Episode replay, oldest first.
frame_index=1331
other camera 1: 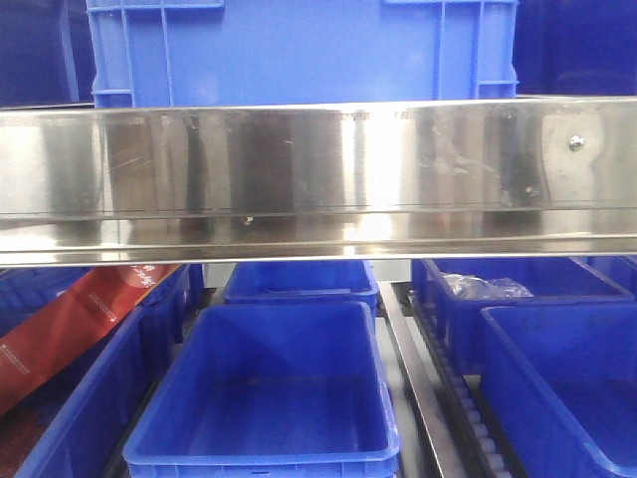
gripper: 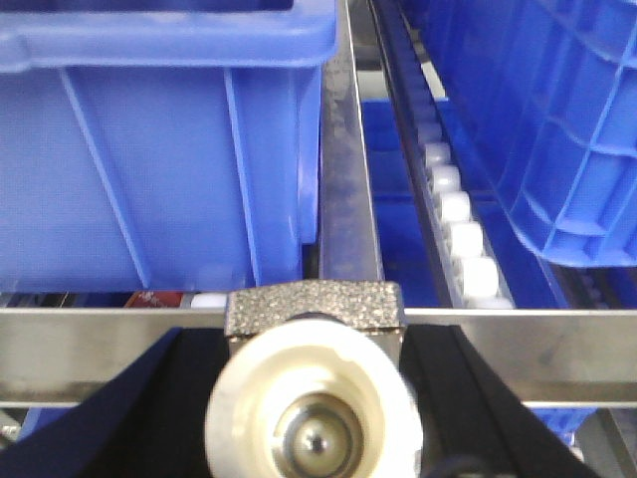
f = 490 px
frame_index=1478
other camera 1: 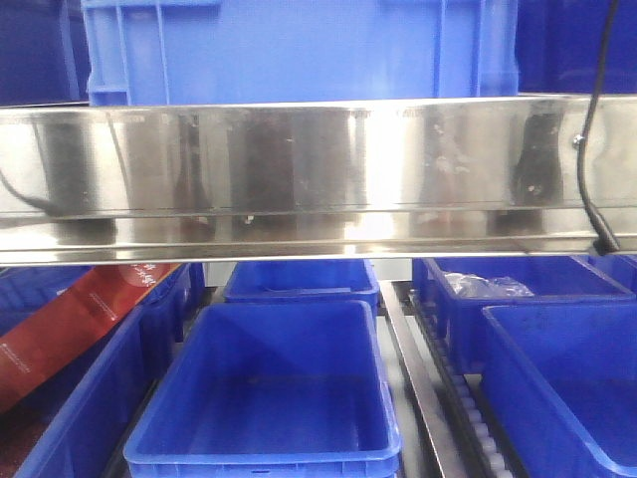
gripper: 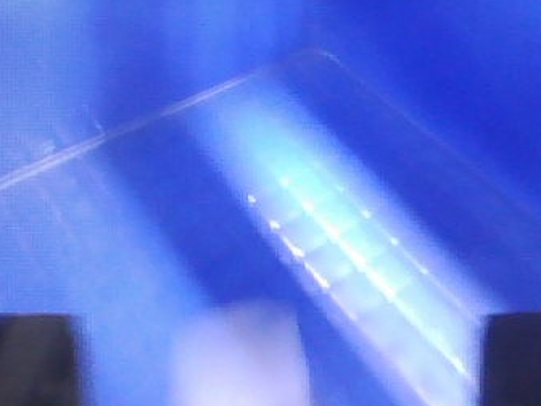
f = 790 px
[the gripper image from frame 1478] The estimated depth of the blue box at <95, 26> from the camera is 380 mm.
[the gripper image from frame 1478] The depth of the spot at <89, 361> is 343 mm.
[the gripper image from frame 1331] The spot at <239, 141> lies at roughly 225 mm from the camera.
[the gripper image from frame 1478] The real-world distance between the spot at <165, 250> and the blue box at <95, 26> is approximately 114 mm.
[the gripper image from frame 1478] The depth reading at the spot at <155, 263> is 372 mm.
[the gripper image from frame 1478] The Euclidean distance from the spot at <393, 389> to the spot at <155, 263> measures 120 mm.
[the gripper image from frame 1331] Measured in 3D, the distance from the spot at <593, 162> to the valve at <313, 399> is 244 mm.
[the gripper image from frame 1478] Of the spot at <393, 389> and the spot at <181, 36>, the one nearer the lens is the spot at <393, 389>.
